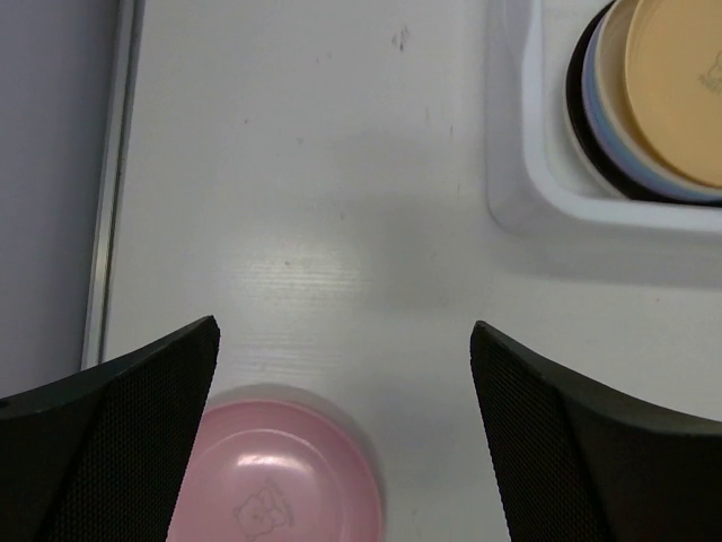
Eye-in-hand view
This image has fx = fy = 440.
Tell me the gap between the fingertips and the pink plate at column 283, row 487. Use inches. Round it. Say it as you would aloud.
Eleven inches.

